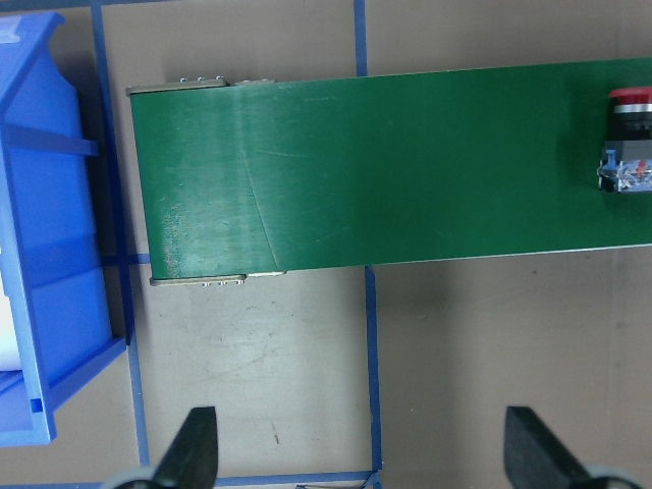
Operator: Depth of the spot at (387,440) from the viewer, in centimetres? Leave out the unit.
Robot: 48.5
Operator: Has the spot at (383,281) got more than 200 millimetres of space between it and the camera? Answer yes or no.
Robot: Yes
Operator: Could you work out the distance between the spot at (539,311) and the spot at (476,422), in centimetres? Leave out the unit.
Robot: 13.0
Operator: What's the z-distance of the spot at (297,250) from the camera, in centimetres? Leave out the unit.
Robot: 39.0
